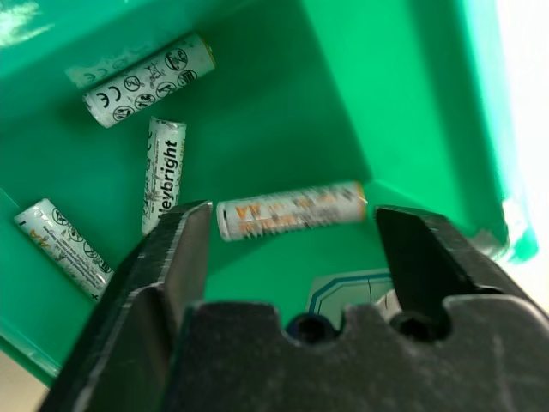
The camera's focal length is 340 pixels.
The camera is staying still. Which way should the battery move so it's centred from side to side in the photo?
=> right
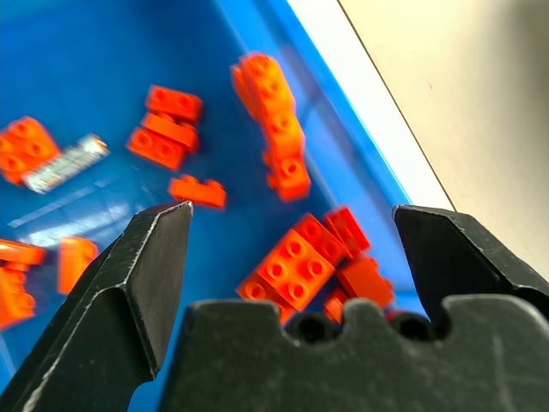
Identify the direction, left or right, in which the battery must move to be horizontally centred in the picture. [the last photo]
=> right
